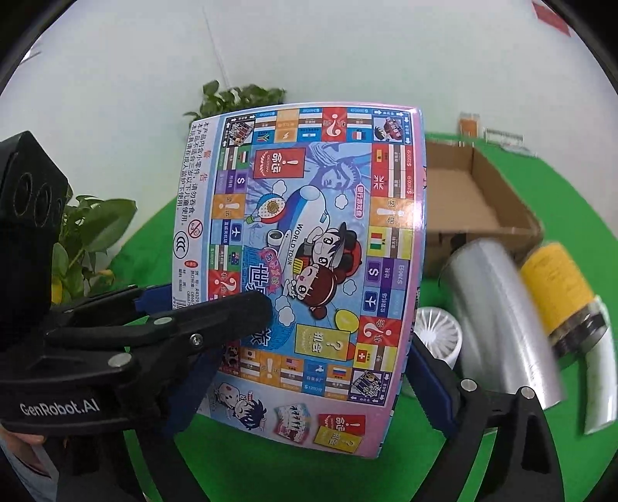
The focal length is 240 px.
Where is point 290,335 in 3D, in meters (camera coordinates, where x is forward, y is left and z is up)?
(0.106, 0.008, -0.031)

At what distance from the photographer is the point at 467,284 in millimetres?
157

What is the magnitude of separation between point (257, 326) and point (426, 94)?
992 mm

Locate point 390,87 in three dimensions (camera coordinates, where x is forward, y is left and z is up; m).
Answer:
(0.676, -0.312, 0.688)

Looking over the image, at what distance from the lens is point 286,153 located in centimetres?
10.1

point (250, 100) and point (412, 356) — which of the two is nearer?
point (412, 356)

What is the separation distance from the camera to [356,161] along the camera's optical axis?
0.093 meters

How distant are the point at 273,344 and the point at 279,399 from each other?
0.032 m

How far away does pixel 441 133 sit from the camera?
72.3 centimetres

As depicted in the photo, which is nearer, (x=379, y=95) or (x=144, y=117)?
(x=144, y=117)

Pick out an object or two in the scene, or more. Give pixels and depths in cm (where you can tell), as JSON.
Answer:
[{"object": "yellow-labelled jar", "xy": [560, 289]}, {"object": "white fan", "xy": [436, 339]}, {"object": "silver roll", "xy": [498, 308], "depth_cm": 12.6}]

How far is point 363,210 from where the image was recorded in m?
0.094

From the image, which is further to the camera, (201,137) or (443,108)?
(443,108)

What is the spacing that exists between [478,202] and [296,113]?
1.282 ft

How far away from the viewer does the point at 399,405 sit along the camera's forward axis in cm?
17.2

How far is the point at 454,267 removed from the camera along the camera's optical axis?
0.176m

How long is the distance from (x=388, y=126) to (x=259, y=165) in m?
0.062

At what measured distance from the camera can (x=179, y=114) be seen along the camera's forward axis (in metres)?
0.708
